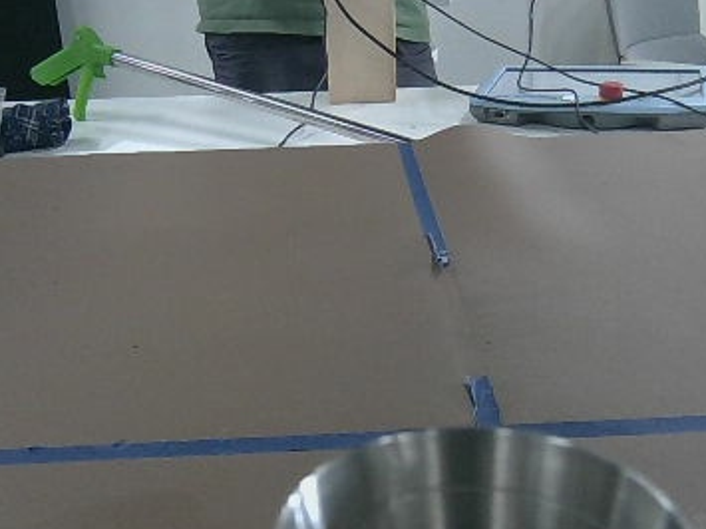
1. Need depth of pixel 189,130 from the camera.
It's roughly 46.7 inches from the lens.
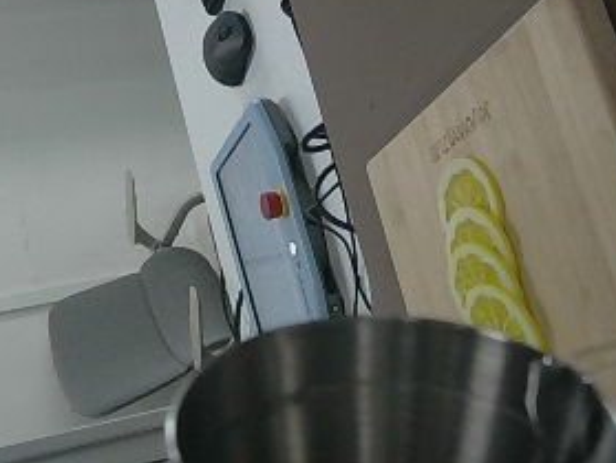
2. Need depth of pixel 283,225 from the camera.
It's roughly 42.6 inches from the lens.
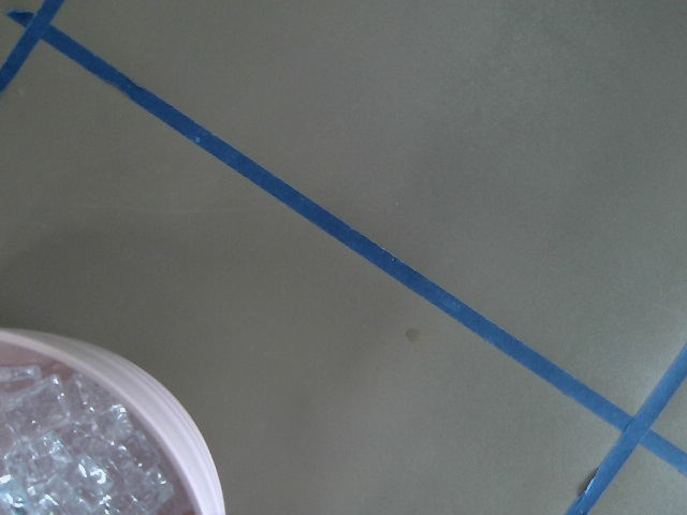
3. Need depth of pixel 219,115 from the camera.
It's roughly 10.8 inches from the lens.
